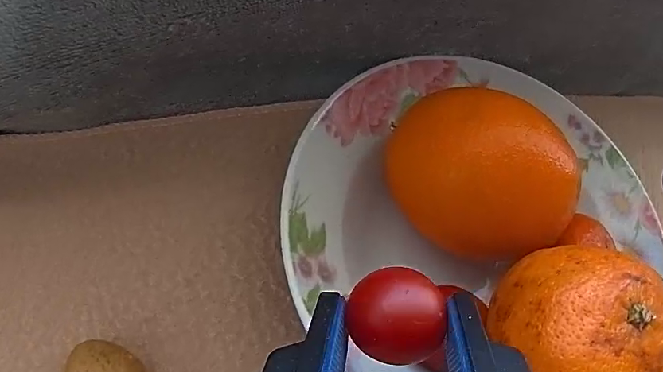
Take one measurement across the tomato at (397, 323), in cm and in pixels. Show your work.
Physical size: about 2.4 cm
Edges: (390, 364), (409, 268)
Size in pixels = sqrt((409 - 390)^2 + (364 - 268)^2) = 98 px
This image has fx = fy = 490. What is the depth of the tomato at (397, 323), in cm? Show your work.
Distance from the camera = focal length * physical size / size in pixels = 490 * 2.4 / 98 = 12.0 cm
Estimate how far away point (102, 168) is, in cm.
16.6
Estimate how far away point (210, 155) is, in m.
0.186
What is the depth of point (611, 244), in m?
0.195
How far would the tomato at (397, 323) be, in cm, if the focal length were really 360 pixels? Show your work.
Distance from the camera = focal length * physical size / size in pixels = 360 * 2.4 / 98 = 8.8 cm
